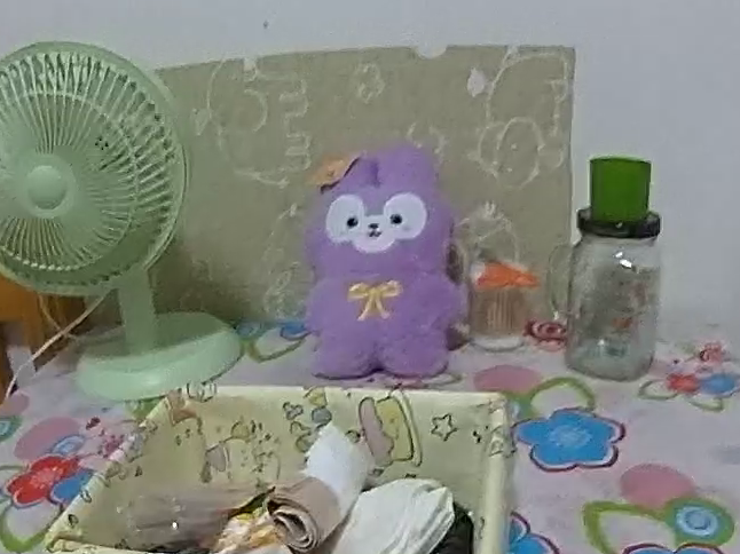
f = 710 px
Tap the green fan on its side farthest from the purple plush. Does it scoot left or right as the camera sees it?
right
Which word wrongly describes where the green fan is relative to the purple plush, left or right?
right
